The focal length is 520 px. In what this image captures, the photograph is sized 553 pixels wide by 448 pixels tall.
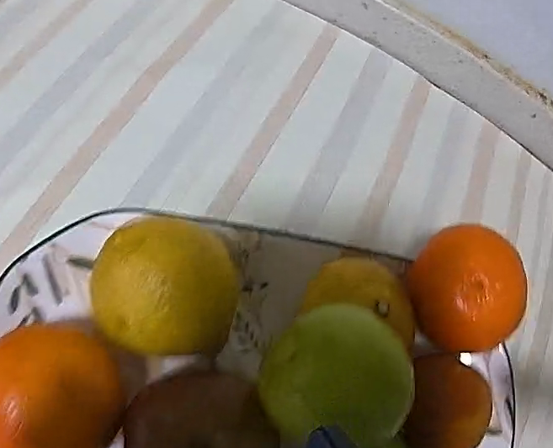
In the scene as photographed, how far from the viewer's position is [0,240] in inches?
9.69

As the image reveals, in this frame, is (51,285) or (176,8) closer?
(51,285)

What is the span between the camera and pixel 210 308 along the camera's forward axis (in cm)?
20.1

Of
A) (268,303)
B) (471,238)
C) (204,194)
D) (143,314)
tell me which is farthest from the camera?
(204,194)

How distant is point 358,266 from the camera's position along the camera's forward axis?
0.235 metres

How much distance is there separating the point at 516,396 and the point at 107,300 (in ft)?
0.837

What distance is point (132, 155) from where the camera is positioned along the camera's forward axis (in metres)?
0.290

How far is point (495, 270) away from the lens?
23.0 centimetres

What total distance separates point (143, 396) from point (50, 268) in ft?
0.277

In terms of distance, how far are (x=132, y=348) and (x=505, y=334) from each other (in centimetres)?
17.7

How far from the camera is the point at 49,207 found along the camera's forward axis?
262 mm

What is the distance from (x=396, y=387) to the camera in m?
0.174

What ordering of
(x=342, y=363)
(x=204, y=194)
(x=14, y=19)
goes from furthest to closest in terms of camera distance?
(x=14, y=19) → (x=204, y=194) → (x=342, y=363)

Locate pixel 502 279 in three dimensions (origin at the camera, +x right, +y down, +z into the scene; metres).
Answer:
(0.109, 0.022, 0.230)

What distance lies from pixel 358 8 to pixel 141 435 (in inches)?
12.98

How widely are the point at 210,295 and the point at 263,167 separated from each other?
0.126 meters

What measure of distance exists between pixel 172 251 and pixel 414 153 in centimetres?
21.4

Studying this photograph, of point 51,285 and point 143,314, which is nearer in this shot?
point 143,314

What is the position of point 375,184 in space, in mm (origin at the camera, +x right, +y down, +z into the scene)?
(64, -26, 327)

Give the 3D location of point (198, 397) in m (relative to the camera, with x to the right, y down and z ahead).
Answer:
(-0.027, 0.063, 0.180)

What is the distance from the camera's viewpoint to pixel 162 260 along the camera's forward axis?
19.5 cm

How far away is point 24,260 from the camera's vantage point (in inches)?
8.57

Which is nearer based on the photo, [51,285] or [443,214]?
[51,285]
